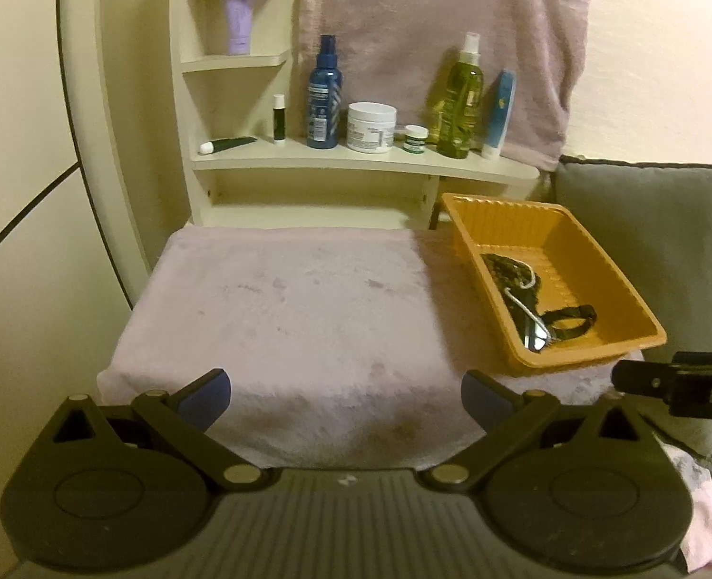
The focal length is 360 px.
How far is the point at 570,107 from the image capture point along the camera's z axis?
475mm

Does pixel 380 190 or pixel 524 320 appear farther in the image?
pixel 380 190

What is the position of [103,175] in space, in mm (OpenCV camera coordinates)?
(-393, -178, 431)

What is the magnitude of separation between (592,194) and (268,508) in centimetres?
55.9

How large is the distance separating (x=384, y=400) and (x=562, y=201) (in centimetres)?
43.8

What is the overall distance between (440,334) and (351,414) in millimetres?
119

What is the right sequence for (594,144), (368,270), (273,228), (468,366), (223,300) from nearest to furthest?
(468,366)
(223,300)
(368,270)
(273,228)
(594,144)

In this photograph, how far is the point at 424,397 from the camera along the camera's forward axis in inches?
12.08

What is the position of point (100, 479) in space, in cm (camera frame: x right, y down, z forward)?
(-4.9, 3.7, 4.7)

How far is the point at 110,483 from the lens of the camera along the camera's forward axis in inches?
1.86

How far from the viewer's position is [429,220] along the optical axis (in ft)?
1.627

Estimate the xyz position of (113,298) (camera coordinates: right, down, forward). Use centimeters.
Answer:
(-44.7, 1.8, 54.6)

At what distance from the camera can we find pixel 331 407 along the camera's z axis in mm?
301

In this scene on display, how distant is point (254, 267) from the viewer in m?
0.399

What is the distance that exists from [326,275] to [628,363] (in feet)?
1.025

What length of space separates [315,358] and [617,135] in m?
0.683

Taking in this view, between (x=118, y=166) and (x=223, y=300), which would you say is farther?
(x=118, y=166)

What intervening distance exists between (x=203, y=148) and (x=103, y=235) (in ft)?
0.909

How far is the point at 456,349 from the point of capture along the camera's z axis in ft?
1.104

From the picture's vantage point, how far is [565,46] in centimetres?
36.4

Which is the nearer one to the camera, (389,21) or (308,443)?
(308,443)

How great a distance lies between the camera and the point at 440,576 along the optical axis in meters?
0.036

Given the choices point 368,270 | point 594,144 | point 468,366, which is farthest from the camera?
point 594,144
